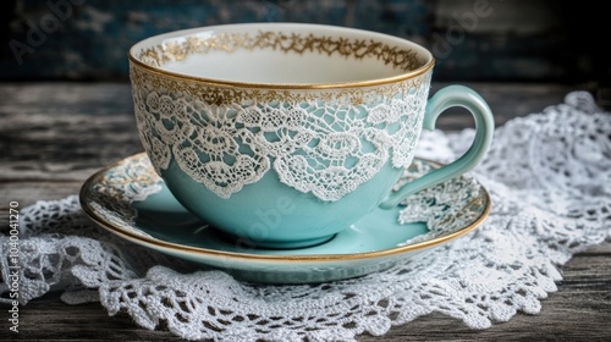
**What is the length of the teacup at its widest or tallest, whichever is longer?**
Approximately 11.7 cm

